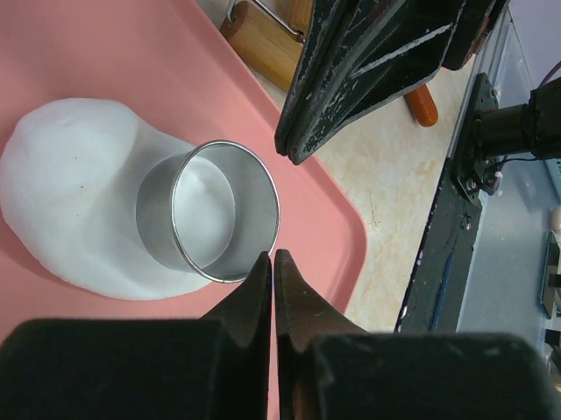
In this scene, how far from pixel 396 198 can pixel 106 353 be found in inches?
14.94

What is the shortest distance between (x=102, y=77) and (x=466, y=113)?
0.48 metres

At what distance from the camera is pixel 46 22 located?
17.1 centimetres

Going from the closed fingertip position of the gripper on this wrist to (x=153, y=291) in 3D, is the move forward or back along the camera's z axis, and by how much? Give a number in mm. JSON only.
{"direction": "forward", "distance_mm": 49}

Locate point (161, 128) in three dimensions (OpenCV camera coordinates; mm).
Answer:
(-66, -45, 209)

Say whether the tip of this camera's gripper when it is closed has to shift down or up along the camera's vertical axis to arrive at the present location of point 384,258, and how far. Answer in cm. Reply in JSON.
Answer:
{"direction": "down", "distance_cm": 2.8}

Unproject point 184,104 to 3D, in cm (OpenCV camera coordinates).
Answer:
(-5.6, -6.1, 21.9)

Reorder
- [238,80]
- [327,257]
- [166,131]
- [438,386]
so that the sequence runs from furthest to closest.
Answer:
[327,257] → [238,80] → [166,131] → [438,386]

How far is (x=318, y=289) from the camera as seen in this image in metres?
0.29

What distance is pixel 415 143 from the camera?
419 mm

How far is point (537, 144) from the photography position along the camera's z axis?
447 millimetres

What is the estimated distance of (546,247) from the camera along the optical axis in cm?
77.4

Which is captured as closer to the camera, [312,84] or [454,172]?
[312,84]

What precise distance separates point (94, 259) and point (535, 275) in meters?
0.78

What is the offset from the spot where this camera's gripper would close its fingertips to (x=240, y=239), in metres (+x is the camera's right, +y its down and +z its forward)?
(-0.022, -0.002, 0.079)

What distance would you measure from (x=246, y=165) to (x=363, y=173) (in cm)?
16.4

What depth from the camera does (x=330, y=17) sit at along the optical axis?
0.13 m

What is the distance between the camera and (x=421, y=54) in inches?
6.19

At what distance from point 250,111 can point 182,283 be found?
0.12 meters

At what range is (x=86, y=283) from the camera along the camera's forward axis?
0.17 m

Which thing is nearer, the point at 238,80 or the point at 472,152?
the point at 238,80

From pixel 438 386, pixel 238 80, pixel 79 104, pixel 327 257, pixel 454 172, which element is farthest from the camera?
pixel 454 172

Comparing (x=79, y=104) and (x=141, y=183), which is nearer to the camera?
(x=79, y=104)

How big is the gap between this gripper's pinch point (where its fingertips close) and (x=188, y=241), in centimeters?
8.0

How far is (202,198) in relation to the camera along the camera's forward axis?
220 mm

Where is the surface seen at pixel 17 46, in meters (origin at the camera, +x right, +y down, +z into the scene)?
(-0.115, -0.072, 0.163)

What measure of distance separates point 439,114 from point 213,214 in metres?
0.36
